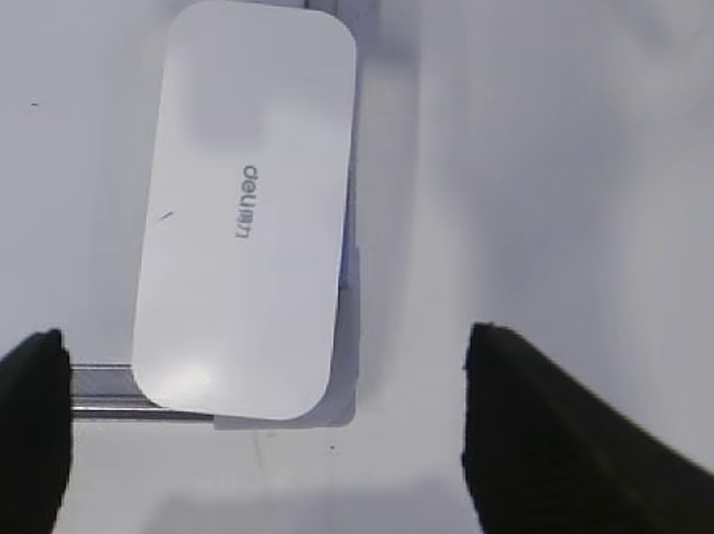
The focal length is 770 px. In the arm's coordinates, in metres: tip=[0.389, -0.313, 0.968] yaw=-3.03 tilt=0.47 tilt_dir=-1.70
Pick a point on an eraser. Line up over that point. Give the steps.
Eraser: pixel (247, 204)
Going straight down, the gripper lands at: (213, 306)
Offset right in the picture ≈ 0.011 m
Offset up in the picture ≈ 0.031 m
Picture right, in the arm's axes = (cos(yaw), sin(yaw)) = (cos(-3.03), sin(-3.03)) = (-0.994, -0.111)
Picture up, in the arm's axes = (-sin(yaw), cos(yaw)) = (0.111, -0.994)
Move = offset right × picture right + offset up × picture up = 0.011 × (-0.994, -0.111) + 0.031 × (0.111, -0.994) = (-0.007, -0.032) m
Goal = tip + move = (0.389, -0.313) + (-0.007, -0.032) = (0.382, -0.345) m
Distance to move = √((-0.007)² + (-0.032)²) = 0.033 m
Lined up before moving (within 0.02 m)? 0.033 ≥ 0.02, so no
